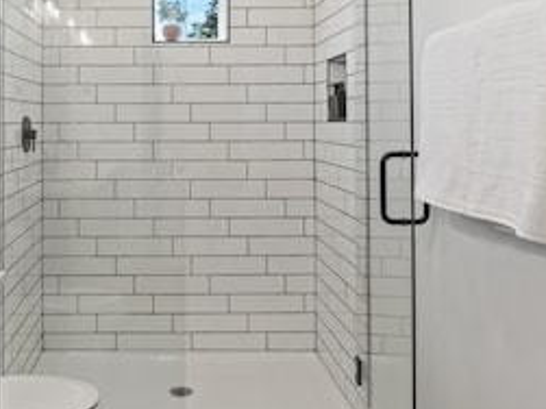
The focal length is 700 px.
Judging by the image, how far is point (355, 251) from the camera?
115 inches

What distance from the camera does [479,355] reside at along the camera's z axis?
1.93 m

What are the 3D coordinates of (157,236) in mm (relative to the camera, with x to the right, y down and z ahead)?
(-503, 131, 3015)

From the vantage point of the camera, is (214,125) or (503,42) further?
(214,125)

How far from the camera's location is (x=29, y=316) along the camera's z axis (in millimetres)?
2932

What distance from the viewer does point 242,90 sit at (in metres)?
3.57

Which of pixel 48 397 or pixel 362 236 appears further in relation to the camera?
pixel 362 236

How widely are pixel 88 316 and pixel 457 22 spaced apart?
196 centimetres

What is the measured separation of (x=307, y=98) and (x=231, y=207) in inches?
26.7

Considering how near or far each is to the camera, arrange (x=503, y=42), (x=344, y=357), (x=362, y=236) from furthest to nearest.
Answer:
(x=344, y=357), (x=362, y=236), (x=503, y=42)

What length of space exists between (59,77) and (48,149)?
31cm

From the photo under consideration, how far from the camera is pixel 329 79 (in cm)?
337

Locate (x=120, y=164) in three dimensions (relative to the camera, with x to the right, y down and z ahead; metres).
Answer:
(-0.65, -0.17, 2.93)

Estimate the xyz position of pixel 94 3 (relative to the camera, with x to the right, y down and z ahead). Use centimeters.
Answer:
(-89, -100, 332)

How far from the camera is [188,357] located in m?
3.59

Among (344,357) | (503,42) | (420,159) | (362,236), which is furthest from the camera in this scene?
(344,357)

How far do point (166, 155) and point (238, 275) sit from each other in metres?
0.91

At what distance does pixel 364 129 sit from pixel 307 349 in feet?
5.05

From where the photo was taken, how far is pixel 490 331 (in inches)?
73.2

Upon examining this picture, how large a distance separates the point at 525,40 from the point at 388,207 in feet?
3.19

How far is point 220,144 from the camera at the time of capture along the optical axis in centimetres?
359

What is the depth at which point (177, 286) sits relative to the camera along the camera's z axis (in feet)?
10.2

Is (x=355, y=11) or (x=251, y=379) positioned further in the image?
(x=251, y=379)
